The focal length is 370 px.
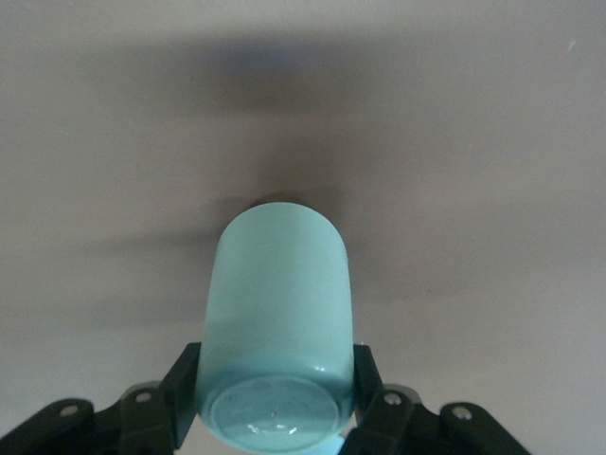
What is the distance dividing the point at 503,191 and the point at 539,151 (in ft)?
0.086

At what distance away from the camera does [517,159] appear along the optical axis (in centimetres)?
18.9

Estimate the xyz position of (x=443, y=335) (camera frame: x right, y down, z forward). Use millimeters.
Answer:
(96, 73, 253)

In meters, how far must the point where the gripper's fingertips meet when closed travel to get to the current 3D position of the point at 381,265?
0.088

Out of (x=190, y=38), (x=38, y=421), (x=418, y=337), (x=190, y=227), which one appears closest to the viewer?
(x=38, y=421)

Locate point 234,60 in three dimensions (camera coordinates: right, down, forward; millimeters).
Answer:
(-31, -74, 160)

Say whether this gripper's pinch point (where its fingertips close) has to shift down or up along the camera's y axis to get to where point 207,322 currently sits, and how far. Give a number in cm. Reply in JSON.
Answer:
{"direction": "up", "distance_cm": 2.3}

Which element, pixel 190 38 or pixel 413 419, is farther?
pixel 190 38

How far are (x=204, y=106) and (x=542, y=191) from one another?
0.600ft

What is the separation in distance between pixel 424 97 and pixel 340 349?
0.121 metres

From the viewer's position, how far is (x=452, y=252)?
0.217 meters

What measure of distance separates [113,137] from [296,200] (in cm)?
9.5

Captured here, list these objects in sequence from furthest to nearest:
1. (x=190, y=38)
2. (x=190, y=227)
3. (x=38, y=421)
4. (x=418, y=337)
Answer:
(x=418, y=337)
(x=190, y=227)
(x=190, y=38)
(x=38, y=421)

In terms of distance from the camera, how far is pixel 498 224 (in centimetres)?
20.9

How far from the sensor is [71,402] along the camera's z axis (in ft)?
0.361

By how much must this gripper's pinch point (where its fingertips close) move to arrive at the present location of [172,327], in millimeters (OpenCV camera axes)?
(-76, 4, 74)

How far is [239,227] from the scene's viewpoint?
0.174 metres

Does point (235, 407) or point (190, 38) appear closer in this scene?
point (235, 407)

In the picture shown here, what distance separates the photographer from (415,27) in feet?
0.513

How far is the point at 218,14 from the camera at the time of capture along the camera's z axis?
15.1 cm

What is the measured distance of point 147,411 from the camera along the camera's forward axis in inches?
4.24

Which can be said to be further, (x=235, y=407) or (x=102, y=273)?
(x=102, y=273)

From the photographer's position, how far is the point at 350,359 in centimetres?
13.1

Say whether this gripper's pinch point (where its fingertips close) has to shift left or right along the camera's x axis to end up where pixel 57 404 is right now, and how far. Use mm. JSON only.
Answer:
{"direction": "left", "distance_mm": 64}

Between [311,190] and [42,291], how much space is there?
17.4cm

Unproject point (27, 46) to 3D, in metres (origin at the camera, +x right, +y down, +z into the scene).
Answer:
(-0.117, -0.077, 0.154)

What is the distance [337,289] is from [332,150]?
72 millimetres
